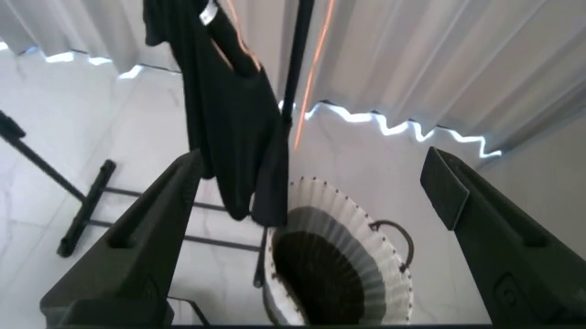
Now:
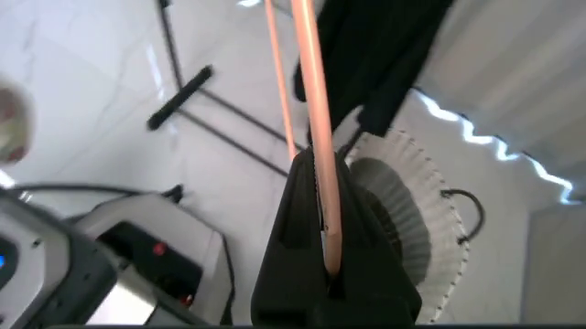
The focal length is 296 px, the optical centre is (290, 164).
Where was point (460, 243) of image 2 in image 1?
[402, 271]
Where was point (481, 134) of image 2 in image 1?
[396, 124]
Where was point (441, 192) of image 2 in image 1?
[369, 225]
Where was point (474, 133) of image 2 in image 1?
[390, 125]
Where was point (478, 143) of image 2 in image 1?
[396, 133]
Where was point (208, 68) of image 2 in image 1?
[109, 163]
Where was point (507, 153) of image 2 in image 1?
[424, 133]
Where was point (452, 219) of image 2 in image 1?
[388, 249]
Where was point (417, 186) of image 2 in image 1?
[349, 222]
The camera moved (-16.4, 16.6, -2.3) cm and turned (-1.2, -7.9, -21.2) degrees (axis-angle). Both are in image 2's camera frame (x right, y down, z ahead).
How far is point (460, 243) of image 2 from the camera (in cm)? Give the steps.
In image 1: (402, 271)
Lens distortion: small
Corrected for the turn = (402, 271) rotated by (1.2, 7.9, 21.2) degrees = (401, 312)
Disparity in y = 312 - 243 = 69 px
Pixels from centre = 312 - 164 = 148 px
Depth = (focal length · move down - pixels from centre · move ahead) / disparity = (296 · 16.6 - 148 · (-2.3)) / 69 = (4913.6 - (-340.4)) / 69 = 5254 / 69 = 76.1 cm
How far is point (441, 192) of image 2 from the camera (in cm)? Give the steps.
In image 1: (369, 225)
Lens distortion: small
Corrected for the turn = (369, 225) rotated by (1.2, 7.9, 21.2) degrees = (385, 254)
Disparity in y = 254 - 192 = 62 px
Pixels from centre = 254 - 164 = 90 px
Depth = (focal length · move down - pixels from centre · move ahead) / disparity = (296 · 16.6 - 90 · (-2.3)) / 62 = (4913.6 - (-207)) / 62 = 5120.6 / 62 = 82.6 cm
